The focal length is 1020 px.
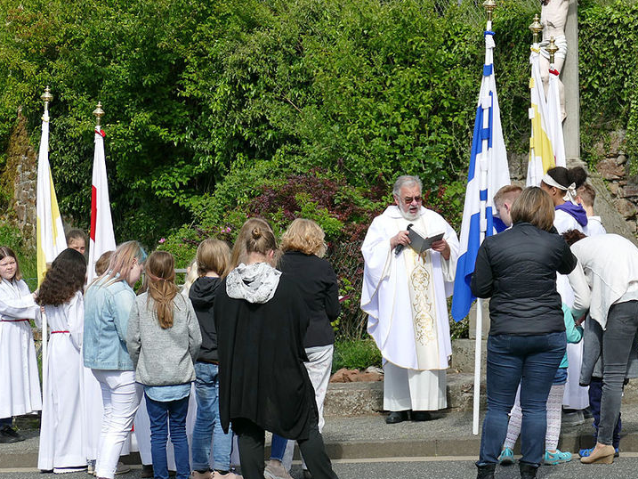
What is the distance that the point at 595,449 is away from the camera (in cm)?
691

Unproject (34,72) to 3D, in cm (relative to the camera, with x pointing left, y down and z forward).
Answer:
(509, -298, 1819)

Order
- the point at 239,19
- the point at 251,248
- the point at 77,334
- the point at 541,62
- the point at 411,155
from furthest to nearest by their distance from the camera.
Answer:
the point at 239,19
the point at 411,155
the point at 541,62
the point at 77,334
the point at 251,248

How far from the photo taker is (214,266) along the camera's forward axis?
270 inches

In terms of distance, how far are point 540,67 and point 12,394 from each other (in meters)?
6.10

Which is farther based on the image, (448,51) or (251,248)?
(448,51)

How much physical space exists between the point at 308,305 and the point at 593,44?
688cm

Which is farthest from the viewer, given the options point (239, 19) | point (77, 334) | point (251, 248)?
point (239, 19)

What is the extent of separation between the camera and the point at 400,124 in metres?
12.9

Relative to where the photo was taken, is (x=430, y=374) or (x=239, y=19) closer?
(x=430, y=374)

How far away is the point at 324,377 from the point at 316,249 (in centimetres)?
88

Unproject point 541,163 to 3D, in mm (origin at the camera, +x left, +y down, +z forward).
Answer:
(-2101, -719, 9625)

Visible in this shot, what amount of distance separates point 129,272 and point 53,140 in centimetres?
1206

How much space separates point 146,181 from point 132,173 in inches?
18.7

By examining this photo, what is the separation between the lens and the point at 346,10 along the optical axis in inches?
548

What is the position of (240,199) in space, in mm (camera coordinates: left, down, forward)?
(1022, -517, 13308)

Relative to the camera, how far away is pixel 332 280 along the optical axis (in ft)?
22.2

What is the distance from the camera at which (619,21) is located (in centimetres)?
1183

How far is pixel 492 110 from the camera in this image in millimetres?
8418

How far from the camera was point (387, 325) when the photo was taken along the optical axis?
8.69m

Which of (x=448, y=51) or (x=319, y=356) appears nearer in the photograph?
(x=319, y=356)

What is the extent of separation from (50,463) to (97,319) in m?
1.80

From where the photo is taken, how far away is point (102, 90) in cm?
1659
